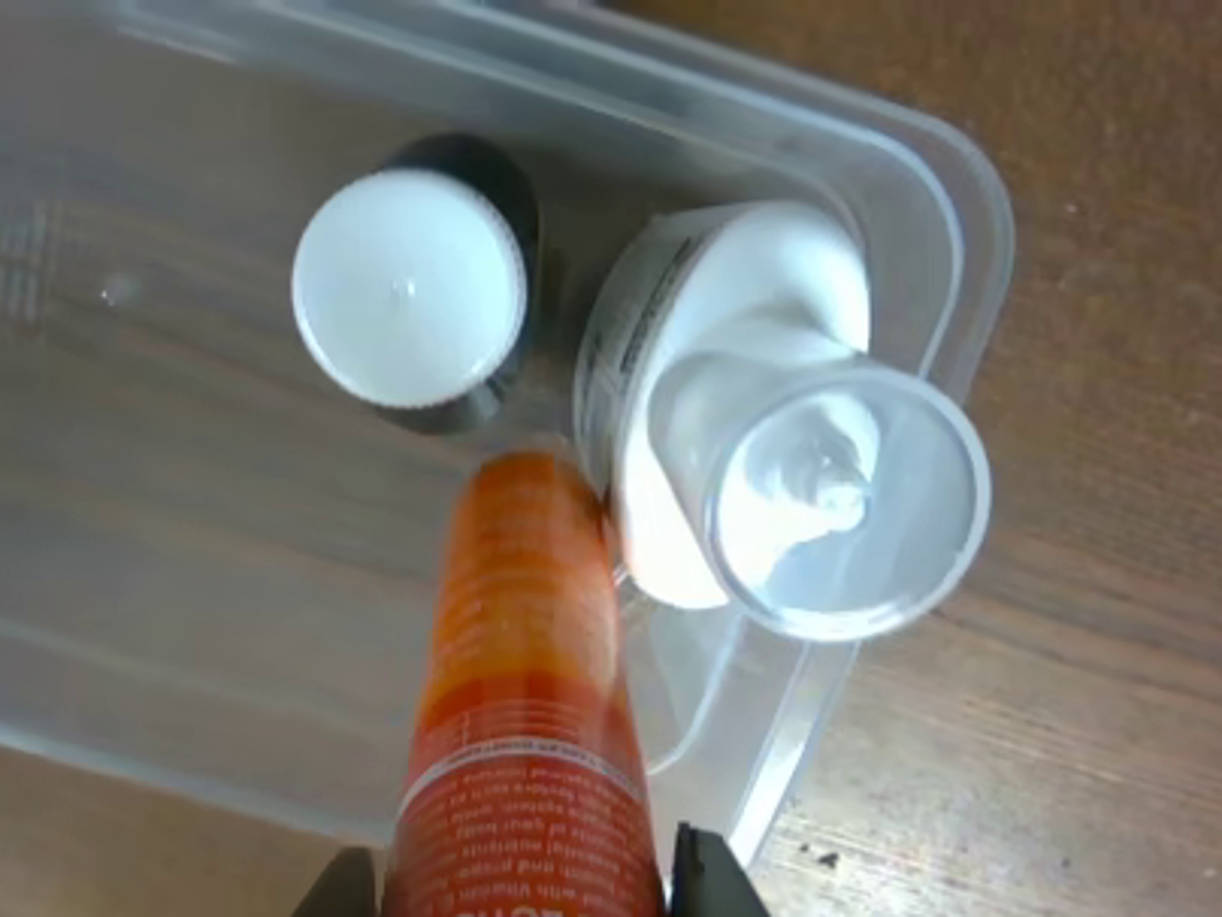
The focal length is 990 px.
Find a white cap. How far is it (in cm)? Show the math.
Pixel: (409, 276)
Edges: (324, 205), (491, 371)
Size in pixels = √((491 − 324)² + (371 − 205)²) = 235 px
Physical size ≈ 3.0 cm
Distance from the camera = focal length × physical size / size in pixels = 990 × 3.0 / 235 = 12.6 cm
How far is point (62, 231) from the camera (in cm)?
24.0
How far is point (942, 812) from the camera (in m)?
0.270
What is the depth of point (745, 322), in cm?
13.3
